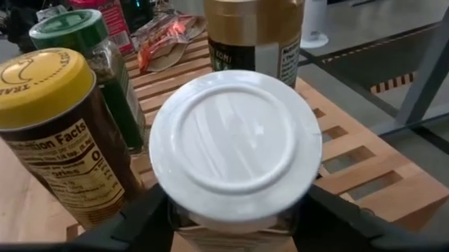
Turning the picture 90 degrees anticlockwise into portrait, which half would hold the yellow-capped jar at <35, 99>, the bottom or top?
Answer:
bottom
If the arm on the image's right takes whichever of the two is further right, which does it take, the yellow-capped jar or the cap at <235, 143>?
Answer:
the cap
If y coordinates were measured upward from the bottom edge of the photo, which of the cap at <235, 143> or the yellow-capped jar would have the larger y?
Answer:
the yellow-capped jar
